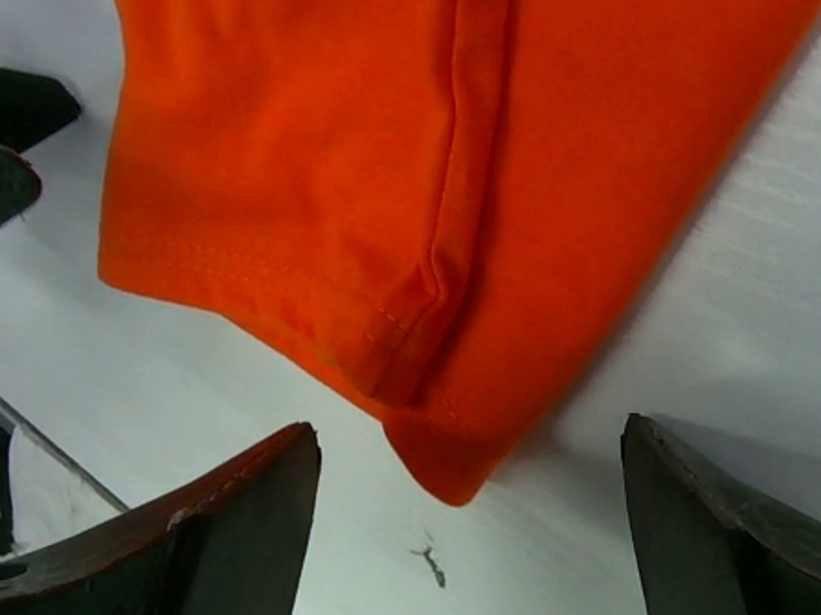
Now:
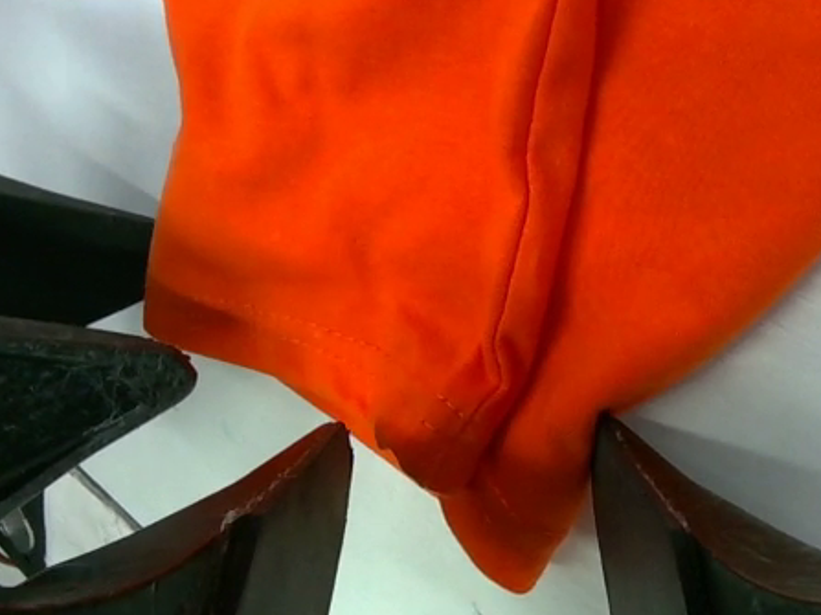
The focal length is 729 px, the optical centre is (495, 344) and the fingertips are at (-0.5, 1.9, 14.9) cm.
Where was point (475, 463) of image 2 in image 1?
[419, 379]
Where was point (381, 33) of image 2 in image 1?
out of view
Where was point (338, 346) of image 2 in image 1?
[286, 279]
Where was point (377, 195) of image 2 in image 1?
[315, 125]
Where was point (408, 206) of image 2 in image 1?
[346, 133]
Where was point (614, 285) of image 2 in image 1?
[541, 196]
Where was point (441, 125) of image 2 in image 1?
[373, 52]
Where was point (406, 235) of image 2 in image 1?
[344, 164]
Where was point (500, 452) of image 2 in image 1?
[446, 372]
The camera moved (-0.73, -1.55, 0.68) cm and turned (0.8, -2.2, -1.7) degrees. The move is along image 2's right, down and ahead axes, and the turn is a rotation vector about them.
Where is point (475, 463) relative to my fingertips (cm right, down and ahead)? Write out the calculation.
In image 1: (419, 379)
Lens distortion: small
With the camera's turn undone = (419, 379) rotated by (-0.8, 2.2, 1.7) degrees = (446, 387)
Disparity in y = 387 − 463 = -76 px
Pixels from centre = 387 − 344 = 43 px
Depth = (focal length × move down − pixels from centre × move ahead) / disparity = (729 × (-1.55) − 43 × 0.68) / (-76) = (-1129.95 − 29.24) / (-76) = -1159.19 / (-76) = 15.3 cm
Right of the camera = (x − centre x) × depth / focal length = (475 − 495) × 15.3 / 729 = -0.4 cm
Down from the camera = (y − centre y) × depth / focal length = (463 − 344) × 15.3 / 729 = 2.5 cm
Offset = (right, down, depth) − fingertips = (-0.4, 2.5, 15.3) − (-0.5, 1.9, 14.9) = (0.1, 0.6, 0.4) cm
If I closed now, would that point be between the fingertips? yes
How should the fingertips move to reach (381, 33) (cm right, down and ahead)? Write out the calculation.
In image 1: out of view, so can't triangulate
Depth ≈ 14.4 cm
Right of the camera = (x − centre x) × depth / focal length = (381 − 495) × 14.4 / 729 = -2.3 cm
Down from the camera = (y − centre y) × depth / focal length = (33 − 344) × 14.4 / 729 = -6.1 cm
Offset = (right, down, depth) − fingertips = (-2.3, -6.1, 14.4) − (-0.5, 1.9, 14.9) = (-1.8, -8.0, -0.5) cm
If I closed now, would that point be between the fingertips? no
